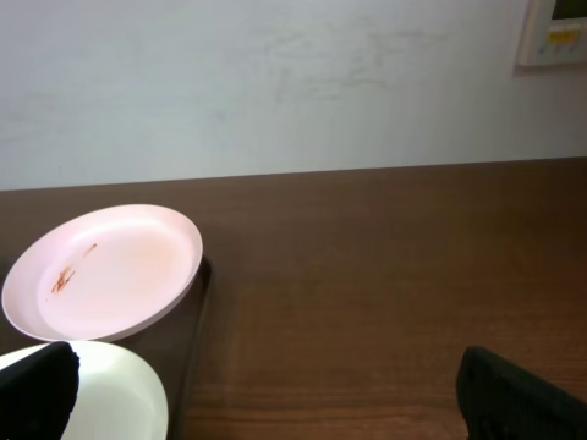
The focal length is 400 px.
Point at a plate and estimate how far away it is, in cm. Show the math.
Position in the image: (102, 276)
Opposite edges: (9, 273), (195, 273)
Apparent size = 195 − 9 = 186 px
Actual size ≈ 18.1 cm
Depth = focal length × actual size ÷ apparent size = 400 × 18.1 ÷ 186 = 38.9 cm
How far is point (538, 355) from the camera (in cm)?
29.4
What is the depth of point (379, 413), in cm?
26.3
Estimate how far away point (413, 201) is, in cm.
52.0
